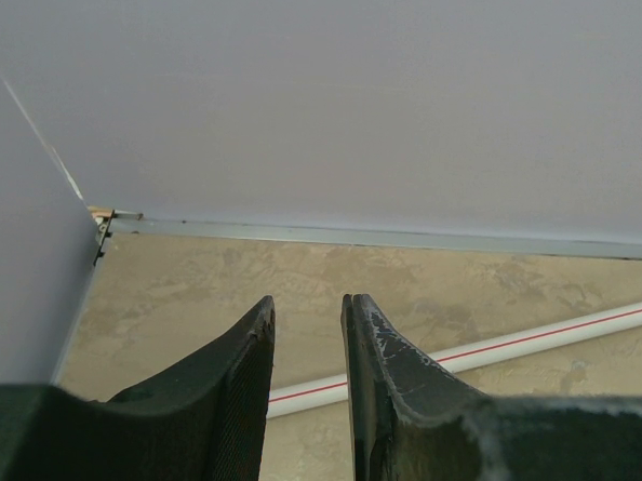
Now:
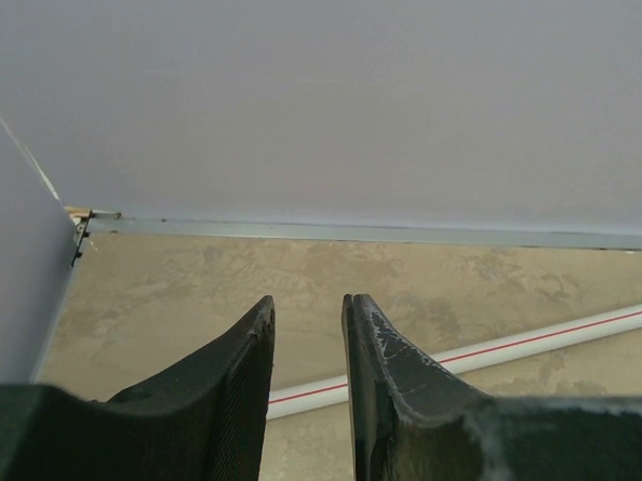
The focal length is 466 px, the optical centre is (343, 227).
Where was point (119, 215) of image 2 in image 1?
[140, 216]
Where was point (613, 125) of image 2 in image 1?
[641, 134]
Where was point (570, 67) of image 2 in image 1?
[598, 74]
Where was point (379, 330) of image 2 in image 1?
on the gripper
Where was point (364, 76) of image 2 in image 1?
[388, 81]
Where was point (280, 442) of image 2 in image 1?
[297, 447]
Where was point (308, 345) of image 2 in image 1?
[326, 350]
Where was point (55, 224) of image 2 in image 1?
[78, 223]
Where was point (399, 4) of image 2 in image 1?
[425, 10]
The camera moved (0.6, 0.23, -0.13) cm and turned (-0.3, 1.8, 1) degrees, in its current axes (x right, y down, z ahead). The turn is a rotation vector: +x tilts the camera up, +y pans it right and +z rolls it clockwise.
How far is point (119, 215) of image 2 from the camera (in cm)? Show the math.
In image 1: (140, 216)
Lens distortion: small
Corrected for the turn = (140, 216) rotated by (0.3, -1.8, -1) degrees = (122, 217)
Shift in x = 122 - 119 = 3 px, too small to triangulate
Depth ≈ 58.6 cm
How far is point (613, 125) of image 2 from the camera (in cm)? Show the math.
In image 1: (641, 134)
Lens distortion: small
Corrected for the turn = (641, 134) rotated by (0.3, -1.8, -1) degrees = (619, 128)
Shift in x = 619 - 613 = 6 px, too small to triangulate
Depth ≈ 47.0 cm
